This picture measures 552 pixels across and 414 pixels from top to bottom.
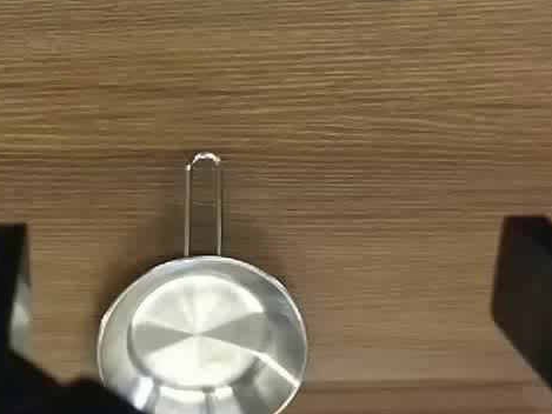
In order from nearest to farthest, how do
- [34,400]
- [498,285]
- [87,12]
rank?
[34,400]
[498,285]
[87,12]

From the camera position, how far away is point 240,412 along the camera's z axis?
0.608 meters

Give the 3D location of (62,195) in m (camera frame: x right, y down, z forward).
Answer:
(-0.136, -0.007, 0.540)

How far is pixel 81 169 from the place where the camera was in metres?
0.534

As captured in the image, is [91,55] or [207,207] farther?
[207,207]

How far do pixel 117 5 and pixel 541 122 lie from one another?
272 millimetres

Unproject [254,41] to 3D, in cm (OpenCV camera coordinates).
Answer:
(-1.3, -9.9, 51.8)

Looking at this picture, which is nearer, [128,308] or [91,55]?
[91,55]

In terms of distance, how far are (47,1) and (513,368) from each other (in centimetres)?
40.3

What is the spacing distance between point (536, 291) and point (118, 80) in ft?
1.287

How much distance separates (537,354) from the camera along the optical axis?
6.28 inches

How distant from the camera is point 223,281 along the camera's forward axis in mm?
576

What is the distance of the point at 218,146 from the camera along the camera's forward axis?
0.542 metres

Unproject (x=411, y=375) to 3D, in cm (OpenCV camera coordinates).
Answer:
(9.0, 11.6, 63.2)

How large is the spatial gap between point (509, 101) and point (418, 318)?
0.516ft

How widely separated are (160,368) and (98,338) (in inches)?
2.18

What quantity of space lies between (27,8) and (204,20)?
105 millimetres

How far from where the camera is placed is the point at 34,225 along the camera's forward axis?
1.787ft

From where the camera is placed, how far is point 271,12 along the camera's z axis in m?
0.512

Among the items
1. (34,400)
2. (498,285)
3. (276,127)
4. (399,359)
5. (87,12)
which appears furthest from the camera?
(399,359)

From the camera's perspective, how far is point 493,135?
0.566 metres

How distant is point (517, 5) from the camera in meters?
0.534
